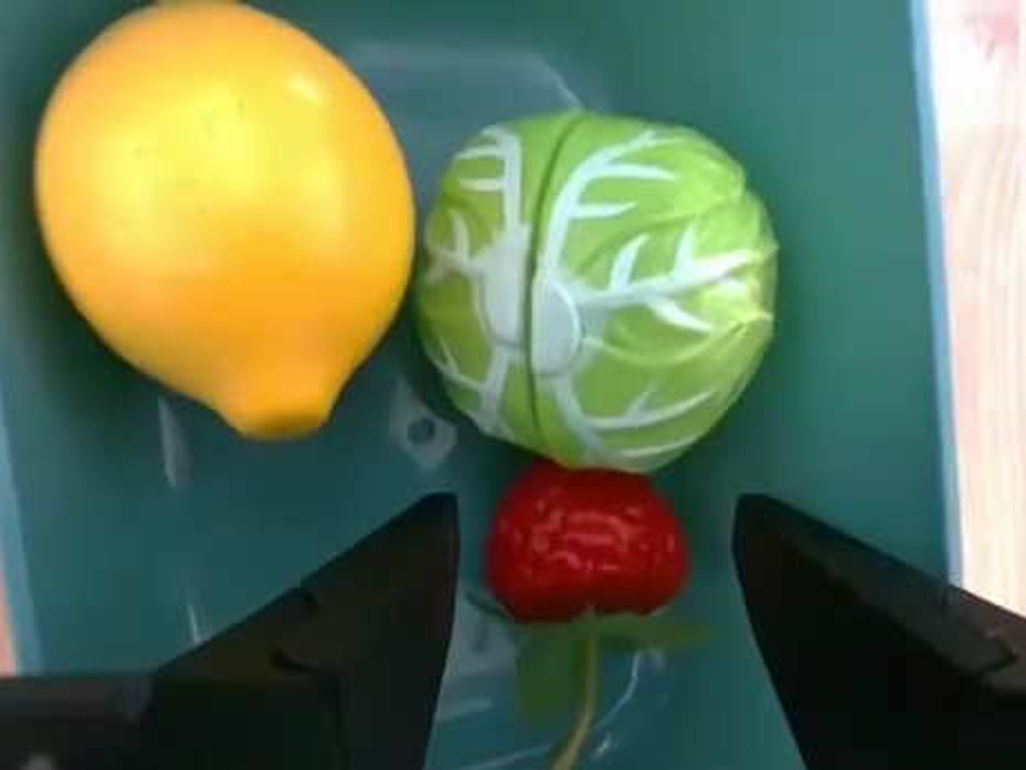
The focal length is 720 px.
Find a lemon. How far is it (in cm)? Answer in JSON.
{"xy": [223, 176], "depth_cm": 7.8}
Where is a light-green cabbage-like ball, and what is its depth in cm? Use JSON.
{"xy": [593, 285], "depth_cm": 9.1}
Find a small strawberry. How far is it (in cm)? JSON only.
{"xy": [588, 559], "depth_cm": 10.7}
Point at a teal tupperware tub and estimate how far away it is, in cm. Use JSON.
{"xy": [168, 519], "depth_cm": 10.9}
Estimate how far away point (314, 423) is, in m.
0.09
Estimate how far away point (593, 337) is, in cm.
9.2
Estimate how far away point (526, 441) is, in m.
0.10
